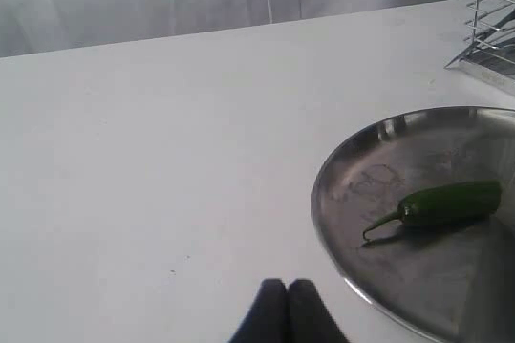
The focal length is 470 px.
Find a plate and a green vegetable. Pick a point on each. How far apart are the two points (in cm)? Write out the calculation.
Plate: pixel (494, 288), depth: about 28.9 cm
Green vegetable: pixel (466, 200), depth: about 33.0 cm
Offset across the image: about 5.2 cm
Depth offset = 33.0 - 28.9 = 4.1 cm
Straight-line distance = sqrt(offset across the image^2 + depth offset^2) = sqrt(5.2^2 + 4.1^2) = 6.6 cm
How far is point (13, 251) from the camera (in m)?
0.36
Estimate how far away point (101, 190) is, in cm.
40.9
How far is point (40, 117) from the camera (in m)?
0.53
